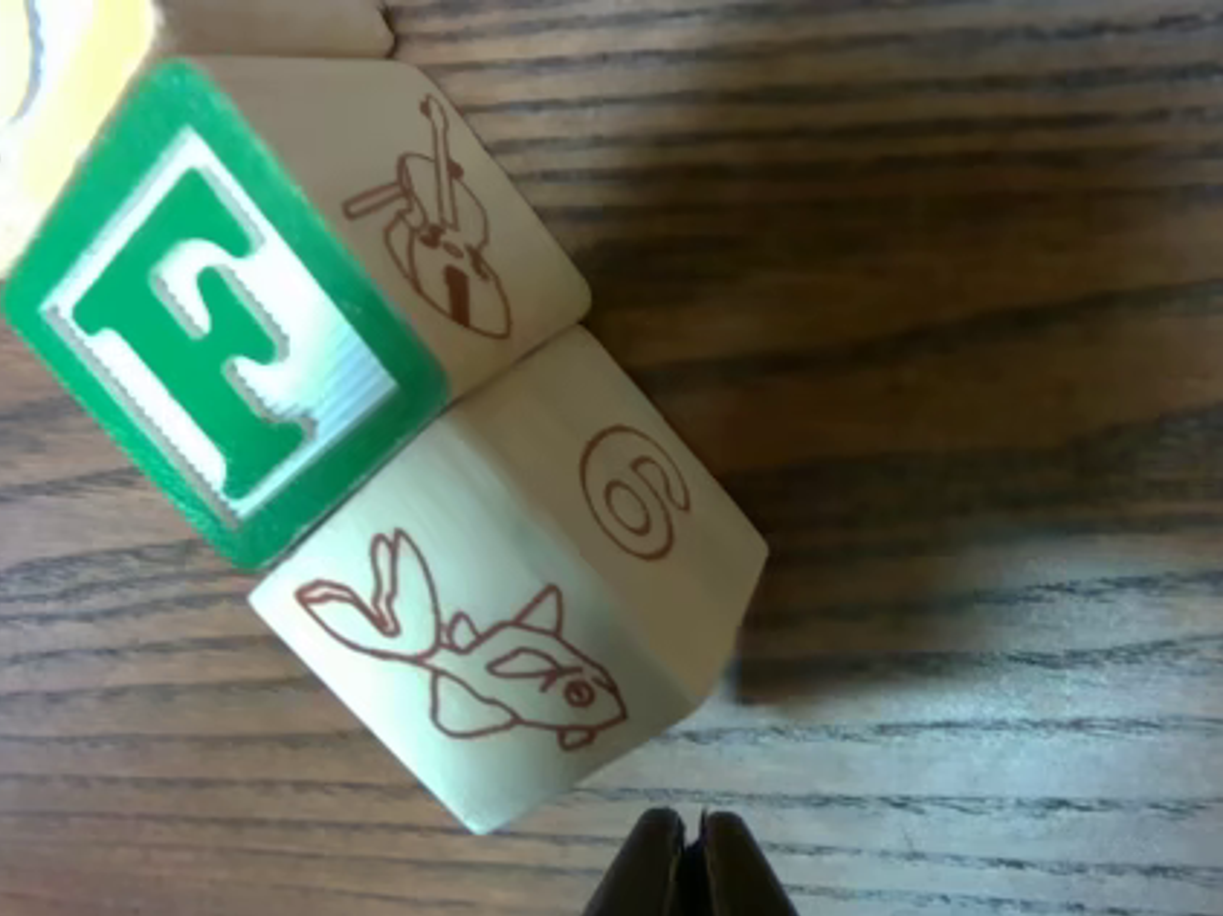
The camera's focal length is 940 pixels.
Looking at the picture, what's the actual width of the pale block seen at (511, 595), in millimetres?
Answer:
Around 36mm
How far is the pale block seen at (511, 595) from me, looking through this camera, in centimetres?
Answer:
Around 6.7cm
